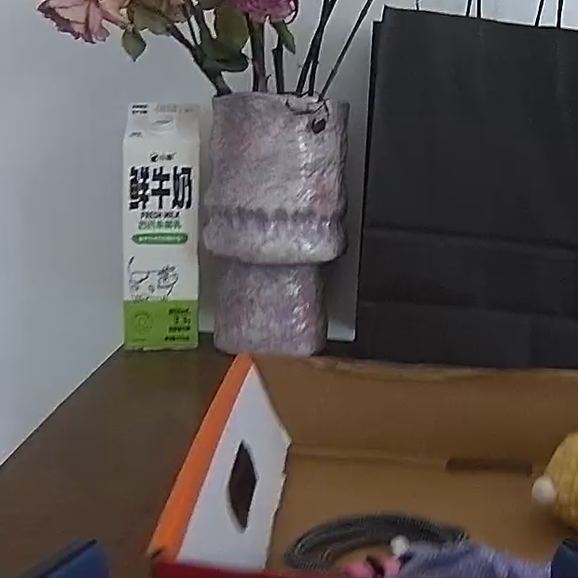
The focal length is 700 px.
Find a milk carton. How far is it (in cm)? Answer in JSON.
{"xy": [162, 137], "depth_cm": 60.3}
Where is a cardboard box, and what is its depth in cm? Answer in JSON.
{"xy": [297, 445], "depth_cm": 45.5}
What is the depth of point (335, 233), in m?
0.622
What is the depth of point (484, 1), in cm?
61.8
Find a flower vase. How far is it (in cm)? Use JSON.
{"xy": [277, 187], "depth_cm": 58.4}
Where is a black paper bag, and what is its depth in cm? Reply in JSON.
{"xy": [510, 142], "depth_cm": 57.7}
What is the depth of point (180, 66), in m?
0.667
